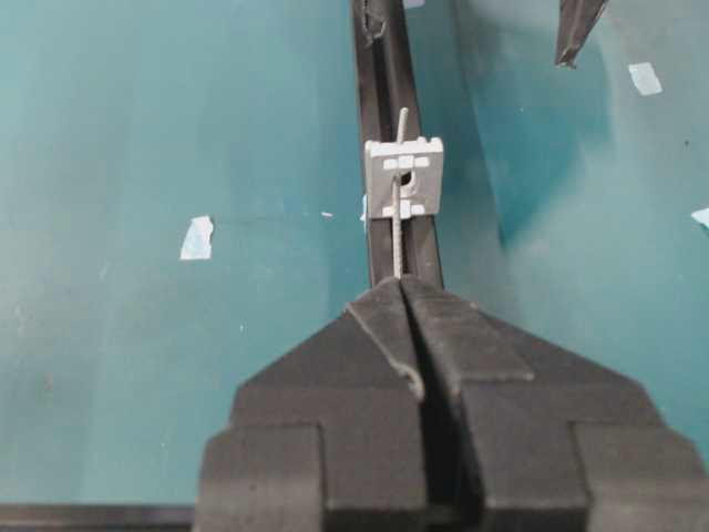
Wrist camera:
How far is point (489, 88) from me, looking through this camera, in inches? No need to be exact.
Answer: It's roughly 11 in from the lens.
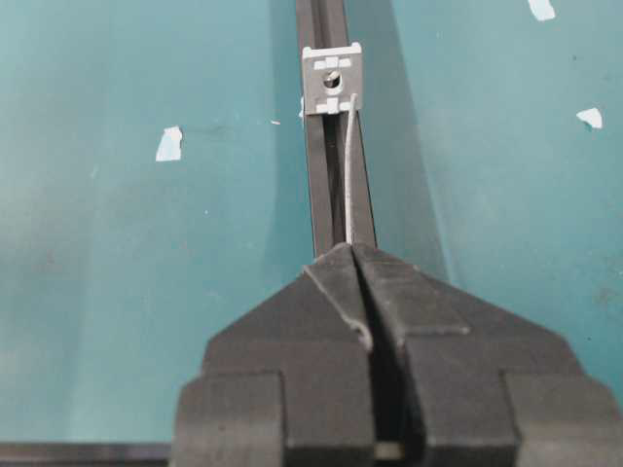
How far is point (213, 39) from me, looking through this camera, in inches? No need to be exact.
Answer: It's roughly 12 in from the lens.
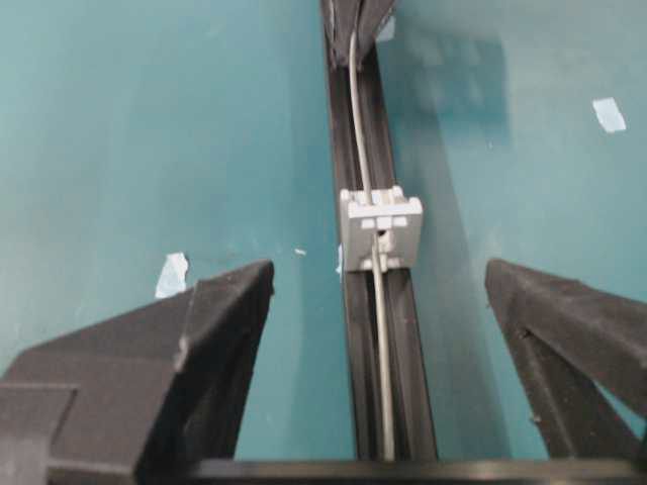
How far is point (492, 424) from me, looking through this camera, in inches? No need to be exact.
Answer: It's roughly 8 in from the lens.
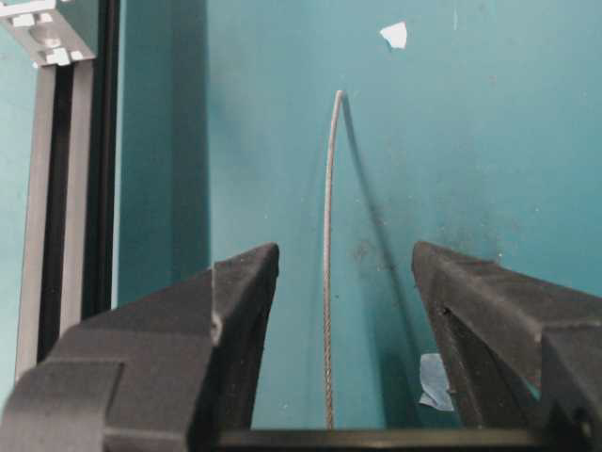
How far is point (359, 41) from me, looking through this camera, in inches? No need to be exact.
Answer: It's roughly 9 in from the lens.
